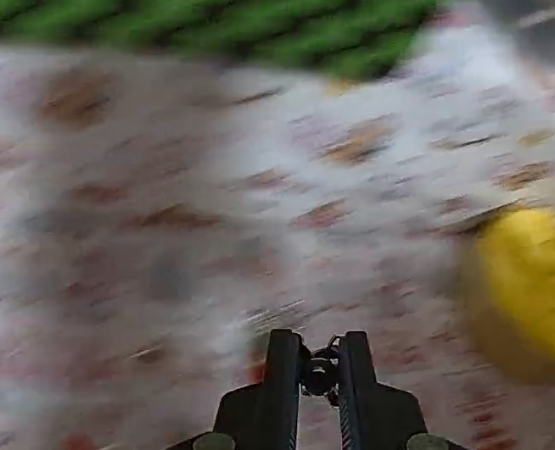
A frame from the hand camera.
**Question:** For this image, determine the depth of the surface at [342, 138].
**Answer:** ~0.244 metres

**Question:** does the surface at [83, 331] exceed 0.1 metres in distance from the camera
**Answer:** yep

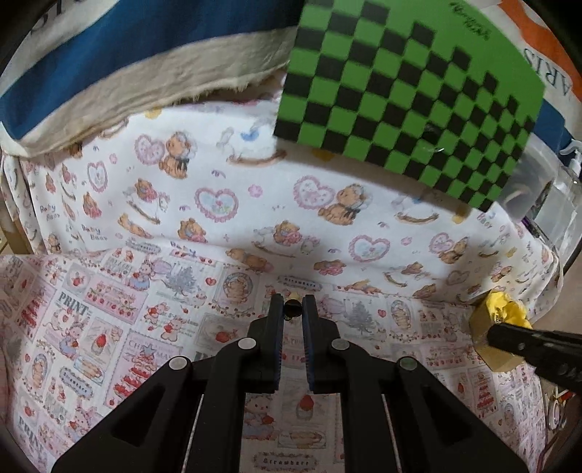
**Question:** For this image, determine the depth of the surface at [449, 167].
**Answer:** ~0.109 metres

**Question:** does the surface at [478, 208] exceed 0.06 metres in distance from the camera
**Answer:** yep

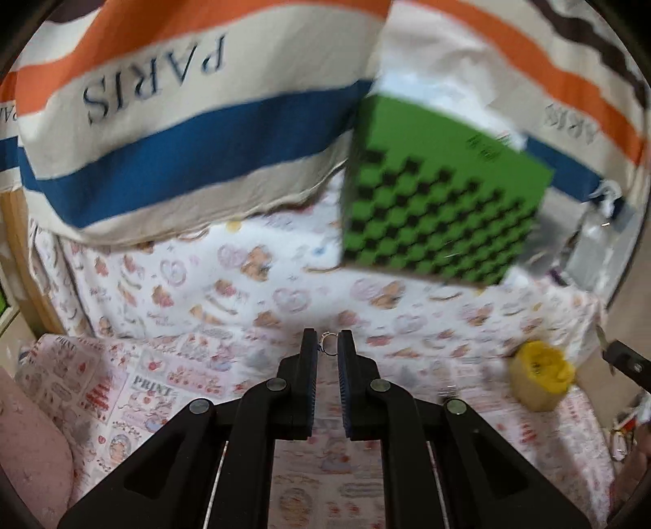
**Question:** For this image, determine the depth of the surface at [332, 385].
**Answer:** ~0.248 metres

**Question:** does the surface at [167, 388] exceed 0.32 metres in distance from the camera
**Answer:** nope

